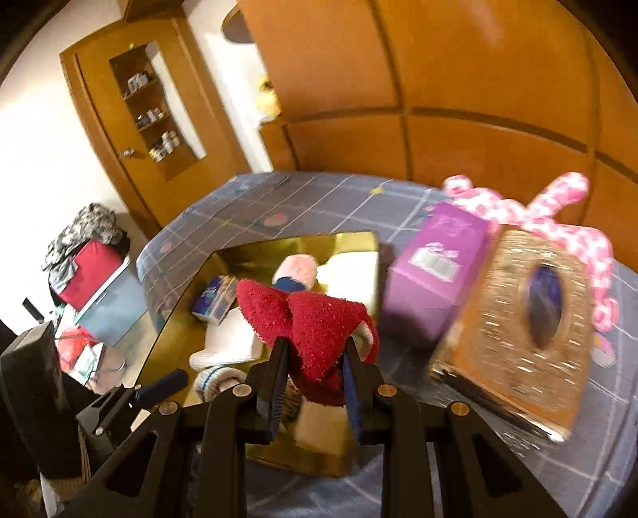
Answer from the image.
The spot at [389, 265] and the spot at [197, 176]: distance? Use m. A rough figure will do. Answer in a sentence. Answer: The real-world distance between the spot at [389, 265] and the spot at [197, 176] is approximately 1.78 meters.
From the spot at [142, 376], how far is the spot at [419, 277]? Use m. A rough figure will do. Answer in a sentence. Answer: The real-world distance between the spot at [142, 376] and the spot at [419, 277] is approximately 0.33 meters.
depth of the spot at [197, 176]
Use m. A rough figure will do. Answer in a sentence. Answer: From the viewpoint of this photo, the spot at [197, 176] is 1.60 meters away.
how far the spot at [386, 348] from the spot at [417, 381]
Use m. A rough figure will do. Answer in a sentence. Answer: The spot at [417, 381] lies at a distance from the spot at [386, 348] of about 0.05 meters.
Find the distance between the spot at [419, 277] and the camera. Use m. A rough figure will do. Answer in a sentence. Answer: The photo places the spot at [419, 277] at a depth of 0.17 meters.
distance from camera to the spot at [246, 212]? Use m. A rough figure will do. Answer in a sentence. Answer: The spot at [246, 212] lies at roughly 0.59 meters from the camera.
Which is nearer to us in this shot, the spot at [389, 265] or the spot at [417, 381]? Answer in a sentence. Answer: Comparing the spot at [389, 265] and the spot at [417, 381], the smaller distance from the camera belongs to the spot at [417, 381].
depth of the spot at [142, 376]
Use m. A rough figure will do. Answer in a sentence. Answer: The camera sees the spot at [142, 376] at a depth of 0.24 meters.
